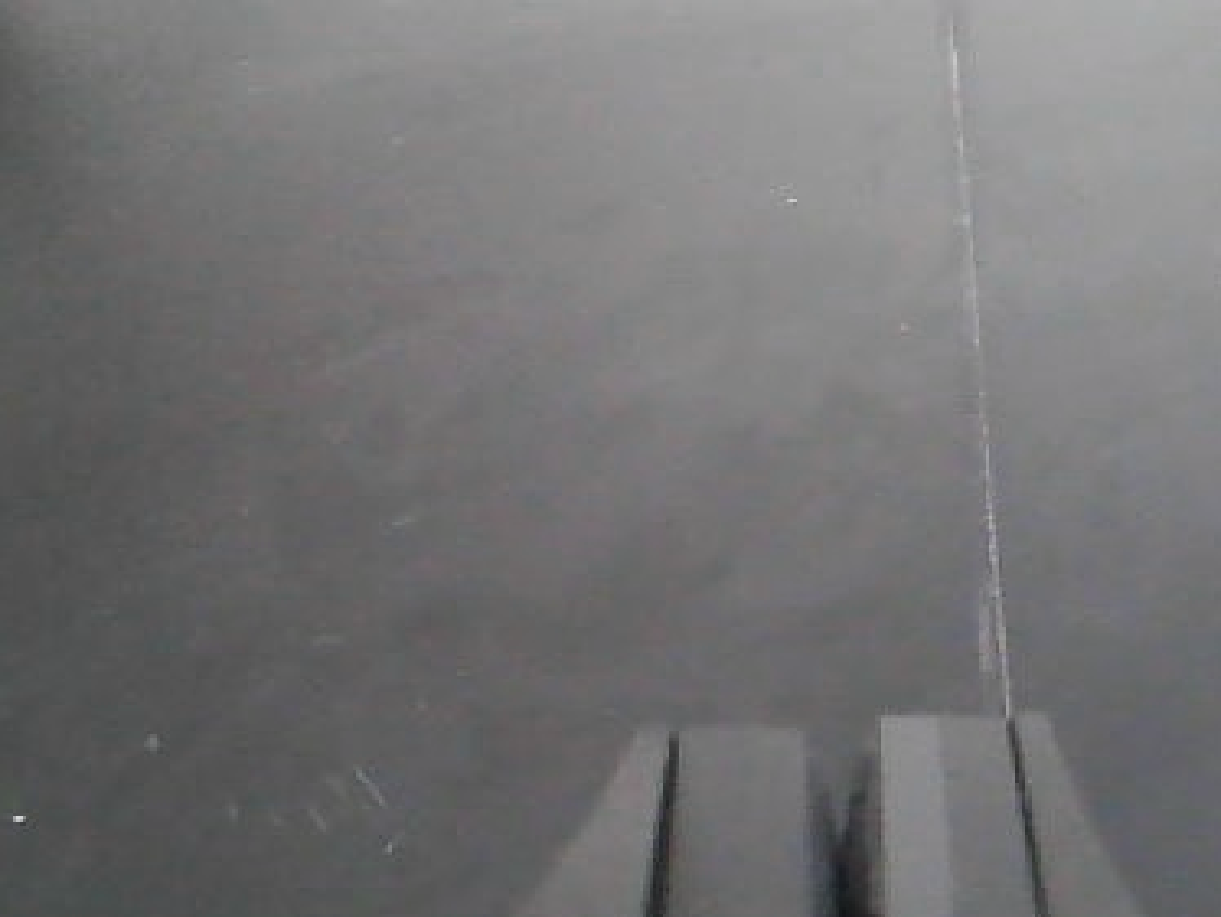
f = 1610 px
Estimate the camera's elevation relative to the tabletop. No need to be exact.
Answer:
226 mm
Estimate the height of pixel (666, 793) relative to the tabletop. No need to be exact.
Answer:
148 mm
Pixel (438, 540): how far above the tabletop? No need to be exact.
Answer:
0 mm
